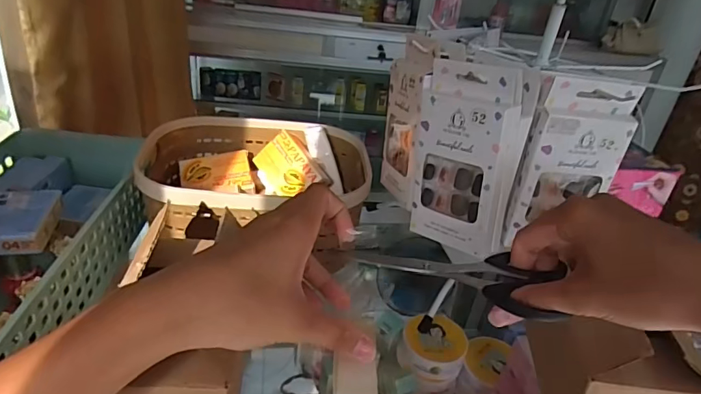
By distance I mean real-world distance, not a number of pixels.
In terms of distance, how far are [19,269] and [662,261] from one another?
0.436m

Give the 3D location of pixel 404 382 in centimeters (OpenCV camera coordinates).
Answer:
(6.4, 22.2, 56.2)

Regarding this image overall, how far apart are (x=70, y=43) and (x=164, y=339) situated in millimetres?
923

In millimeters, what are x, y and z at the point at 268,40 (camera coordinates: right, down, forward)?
(-293, -562, 1693)

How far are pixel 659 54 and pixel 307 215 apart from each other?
201.2 centimetres

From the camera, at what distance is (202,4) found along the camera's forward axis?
5.433 ft

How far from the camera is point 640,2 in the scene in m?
1.949

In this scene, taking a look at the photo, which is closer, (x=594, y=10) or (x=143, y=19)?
(x=143, y=19)

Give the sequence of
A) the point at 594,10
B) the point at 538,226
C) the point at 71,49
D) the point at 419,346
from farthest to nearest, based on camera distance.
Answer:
the point at 594,10 → the point at 71,49 → the point at 419,346 → the point at 538,226

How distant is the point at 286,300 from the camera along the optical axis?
23.5cm

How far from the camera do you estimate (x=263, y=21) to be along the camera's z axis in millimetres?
1671

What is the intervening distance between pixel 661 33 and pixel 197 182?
200.9cm

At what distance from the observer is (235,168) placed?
0.506 meters

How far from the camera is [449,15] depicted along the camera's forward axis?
1.794 m

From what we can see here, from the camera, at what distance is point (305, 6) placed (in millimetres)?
1770

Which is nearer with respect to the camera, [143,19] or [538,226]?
[538,226]

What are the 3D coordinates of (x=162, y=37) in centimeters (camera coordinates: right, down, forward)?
(-48.5, -41.1, 121.2)

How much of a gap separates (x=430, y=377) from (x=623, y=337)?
0.324 meters

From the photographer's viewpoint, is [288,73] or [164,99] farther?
[288,73]

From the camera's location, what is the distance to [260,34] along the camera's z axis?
66.07 inches

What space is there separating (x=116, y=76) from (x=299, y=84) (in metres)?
0.807

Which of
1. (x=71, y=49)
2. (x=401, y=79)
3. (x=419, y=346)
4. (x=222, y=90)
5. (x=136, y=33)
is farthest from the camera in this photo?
(x=222, y=90)

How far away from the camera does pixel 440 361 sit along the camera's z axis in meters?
0.574
